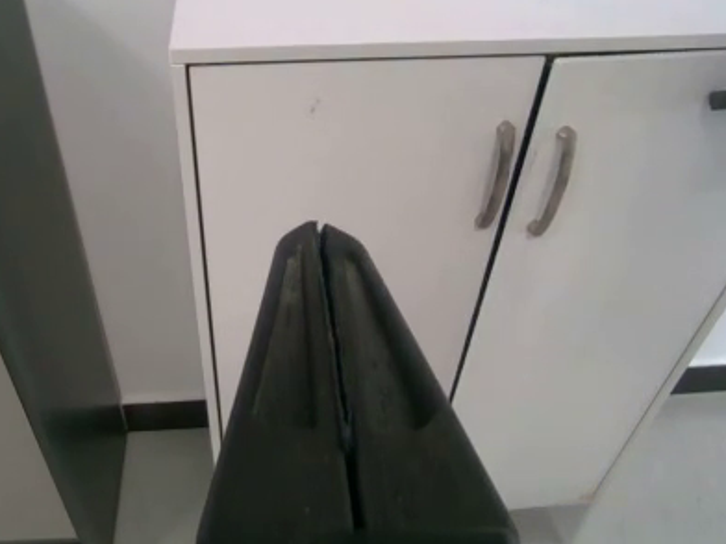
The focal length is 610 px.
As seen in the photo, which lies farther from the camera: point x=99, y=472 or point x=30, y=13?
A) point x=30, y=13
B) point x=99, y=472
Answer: B)
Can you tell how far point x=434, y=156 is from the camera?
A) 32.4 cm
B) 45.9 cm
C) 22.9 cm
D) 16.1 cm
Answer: B)
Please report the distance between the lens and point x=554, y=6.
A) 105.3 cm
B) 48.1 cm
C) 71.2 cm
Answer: B)
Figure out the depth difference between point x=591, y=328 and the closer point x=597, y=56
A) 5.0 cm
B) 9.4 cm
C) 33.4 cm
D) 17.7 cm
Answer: D)
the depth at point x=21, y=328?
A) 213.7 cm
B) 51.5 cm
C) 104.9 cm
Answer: B)
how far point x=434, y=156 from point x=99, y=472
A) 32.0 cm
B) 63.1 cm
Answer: B)
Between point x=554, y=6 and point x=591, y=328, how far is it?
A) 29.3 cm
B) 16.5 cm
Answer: A)
